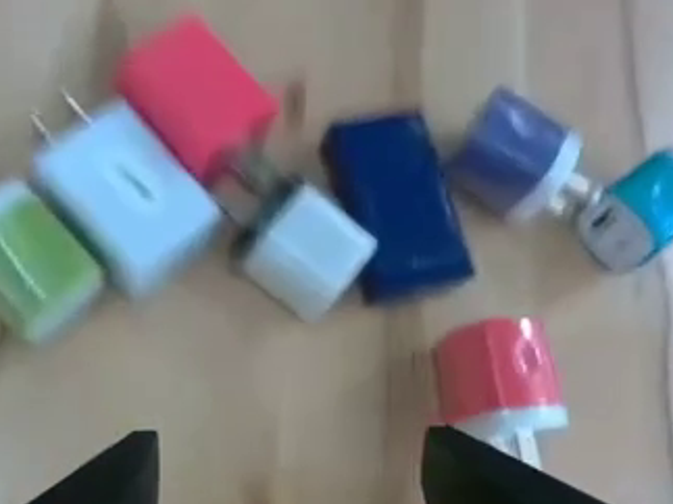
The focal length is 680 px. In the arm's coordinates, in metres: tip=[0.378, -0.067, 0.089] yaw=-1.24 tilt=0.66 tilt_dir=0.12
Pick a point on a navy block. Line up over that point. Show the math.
Navy block: at (403, 173)
Going straight down, the gripper lands at: (226, 502)
Offset right in the image ≈ 0.055 m
Offset up in the image ≈ 0.105 m
Image right, in the arm's axes = (cos(yaw), sin(yaw)) = (cos(-1.24), sin(-1.24)) = (0.325, -0.946)
Image up, in the arm's axes = (-sin(yaw), cos(yaw)) = (0.946, 0.325)
Move = offset right · image right + offset up · image up = 0.055 · (0.325, -0.946) + 0.105 · (0.946, 0.325) = (0.117, -0.018) m
Goal = tip + move = (0.378, -0.067) + (0.117, -0.018) = (0.495, -0.085) m
Distance to move = √(0.117² + (-0.018)²) = 0.118 m
Lined up to begin with (within 0.02 m)? 0.118 ≥ 0.02, so no
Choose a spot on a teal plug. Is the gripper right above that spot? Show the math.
Teal plug: at (663, 198)
Going straight down, the gripper lands at: (226, 502)
Offset right in the image ≈ 0.143 m
Offset up in the image ≈ 0.099 m
Image right, in the arm's axes = (cos(yaw), sin(yaw)) = (cos(-1.24), sin(-1.24)) = (0.325, -0.946)
Image up, in the arm's axes = (-sin(yaw), cos(yaw)) = (0.946, 0.325)
Move = offset right · image right + offset up · image up = 0.143 · (0.325, -0.946) + 0.099 · (0.946, 0.325) = (0.140, -0.103) m
Goal = tip + move = (0.378, -0.067) + (0.140, -0.103) = (0.518, -0.170) m
Distance to move = √(0.140² + (-0.103)²) = 0.174 m
Lined up (within 0.02 m)? 0.174 ≥ 0.02, so no
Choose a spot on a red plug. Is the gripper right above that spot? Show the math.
Red plug: at (496, 367)
Going straight down, the gripper lands at: (226, 502)
Offset right in the image ≈ 0.075 m
Offset up in the image ≈ 0.038 m
Image right, in the arm's axes = (cos(yaw), sin(yaw)) = (cos(-1.24), sin(-1.24)) = (0.325, -0.946)
Image up, in the arm's axes = (-sin(yaw), cos(yaw)) = (0.946, 0.325)
Move = offset right · image right + offset up · image up = 0.075 · (0.325, -0.946) + 0.038 · (0.946, 0.325) = (0.060, -0.059) m
Goal = tip + move = (0.378, -0.067) + (0.060, -0.059) = (0.438, -0.126) m
Distance to move = √(0.060² + (-0.059)²) = 0.084 m
Lined up (within 0.02 m)? 0.084 ≥ 0.02, so no
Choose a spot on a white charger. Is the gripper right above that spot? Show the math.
White charger: at (126, 190)
Going straight down, the gripper lands at: (226, 502)
Offset right in the image ≈ -0.034 m
Offset up in the image ≈ 0.087 m
Image right, in the arm's axes = (cos(yaw), sin(yaw)) = (cos(-1.24), sin(-1.24)) = (0.325, -0.946)
Image up, in the arm's axes = (-sin(yaw), cos(yaw)) = (0.946, 0.325)
Move = offset right · image right + offset up · image up = -0.034 · (0.325, -0.946) + 0.087 · (0.946, 0.325) = (0.071, 0.060) m
Goal = tip + move = (0.378, -0.067) + (0.071, 0.060) = (0.449, -0.007) m
Distance to move = √(0.071² + 0.060²) = 0.093 m
Lined up (within 0.02 m)? 0.093 ≥ 0.02, so no
